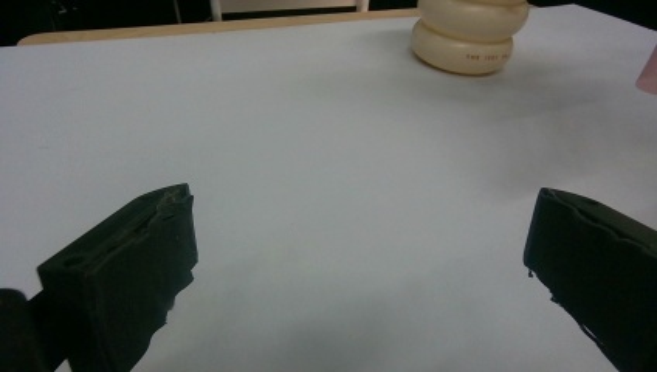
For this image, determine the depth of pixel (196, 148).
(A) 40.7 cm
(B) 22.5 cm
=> B
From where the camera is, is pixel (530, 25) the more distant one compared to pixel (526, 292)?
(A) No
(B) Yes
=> B
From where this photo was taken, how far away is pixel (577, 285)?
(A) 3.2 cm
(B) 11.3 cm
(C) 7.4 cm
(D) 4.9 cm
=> C
